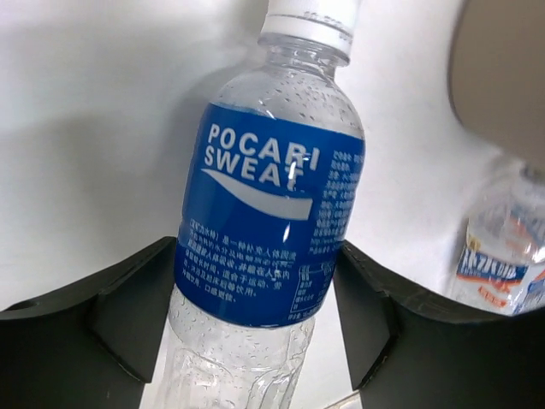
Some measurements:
Would pixel <363, 220> be more than 20 cm from the camera in this shot?
yes
From where this photo was taken, how far away is pixel <384, 142>? In cm, please.
20.3 cm
Compute the depth of pixel <269, 58> in camera coordinates. In cm, please.
11.8 cm
Seen from the camera, which is farther off, pixel <133, 64> or pixel <453, 15>?
pixel <453, 15>
How far is pixel <269, 58> from pixel <30, 112>? In cm, please.
9.0 cm
